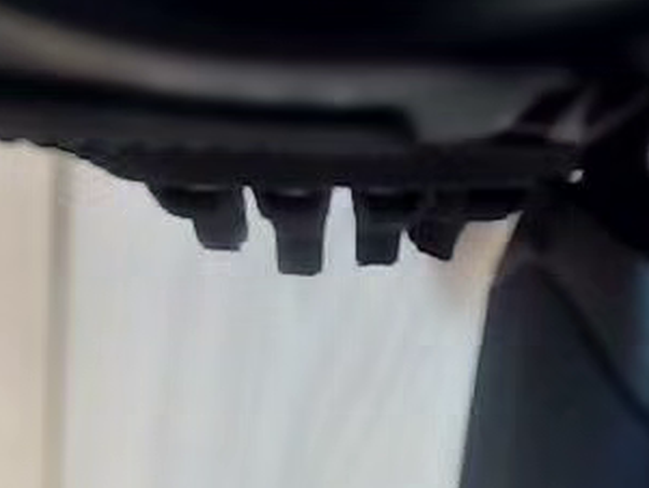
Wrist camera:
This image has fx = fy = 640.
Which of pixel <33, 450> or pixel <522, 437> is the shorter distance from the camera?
pixel <522, 437>
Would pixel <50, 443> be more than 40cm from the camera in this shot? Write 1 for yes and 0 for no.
1
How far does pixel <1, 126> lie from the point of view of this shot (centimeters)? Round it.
5
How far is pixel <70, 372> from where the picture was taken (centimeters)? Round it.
51
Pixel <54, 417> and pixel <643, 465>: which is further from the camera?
pixel <54, 417>
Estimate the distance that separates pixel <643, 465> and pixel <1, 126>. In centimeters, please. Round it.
6
